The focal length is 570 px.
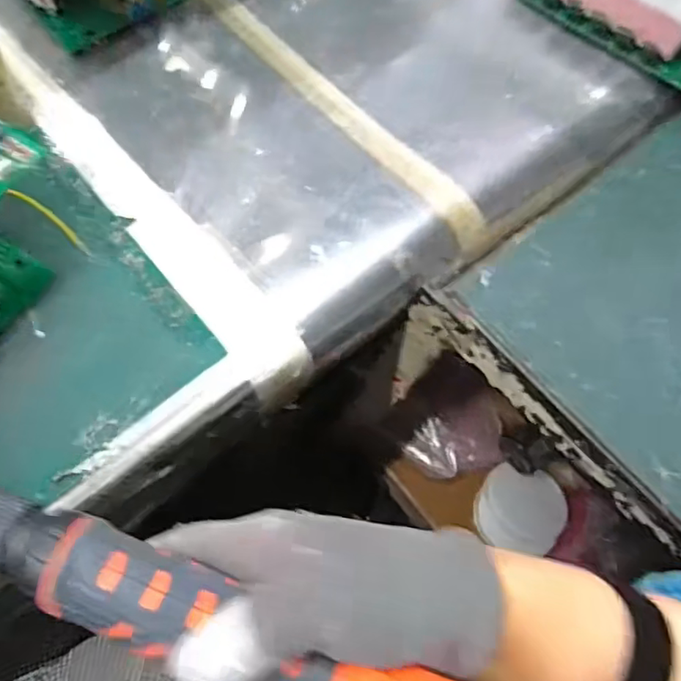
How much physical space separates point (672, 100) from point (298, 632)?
0.497 m

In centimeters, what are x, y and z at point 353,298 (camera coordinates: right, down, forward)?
(0.5, -2.8, 39.3)

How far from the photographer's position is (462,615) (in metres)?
0.215

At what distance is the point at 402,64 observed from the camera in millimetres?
482

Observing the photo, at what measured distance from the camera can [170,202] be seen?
40.6cm

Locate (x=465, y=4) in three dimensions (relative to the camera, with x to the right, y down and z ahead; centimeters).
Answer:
(10.0, -28.5, 51.4)

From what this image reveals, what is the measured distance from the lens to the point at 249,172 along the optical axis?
0.426 meters

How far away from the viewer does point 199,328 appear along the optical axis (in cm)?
36.8

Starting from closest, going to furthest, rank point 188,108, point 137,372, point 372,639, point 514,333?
1. point 372,639
2. point 137,372
3. point 514,333
4. point 188,108

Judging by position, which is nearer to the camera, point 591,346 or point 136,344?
point 136,344

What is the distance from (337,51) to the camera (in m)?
0.482

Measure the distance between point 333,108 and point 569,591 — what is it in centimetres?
36.7

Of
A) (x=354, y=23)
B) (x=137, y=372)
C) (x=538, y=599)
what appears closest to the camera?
(x=538, y=599)

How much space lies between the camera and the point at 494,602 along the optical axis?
22.4 cm

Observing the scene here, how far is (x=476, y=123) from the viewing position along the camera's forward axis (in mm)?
460

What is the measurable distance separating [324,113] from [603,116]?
0.699 ft

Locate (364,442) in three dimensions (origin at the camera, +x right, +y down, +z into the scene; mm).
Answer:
(23, 124, 714)

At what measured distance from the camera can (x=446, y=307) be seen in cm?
40.2

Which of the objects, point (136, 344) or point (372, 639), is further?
point (136, 344)

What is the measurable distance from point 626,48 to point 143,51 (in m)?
0.391

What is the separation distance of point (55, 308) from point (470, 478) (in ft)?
1.943

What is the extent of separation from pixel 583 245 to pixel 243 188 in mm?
245

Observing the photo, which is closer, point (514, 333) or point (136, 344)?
point (136, 344)
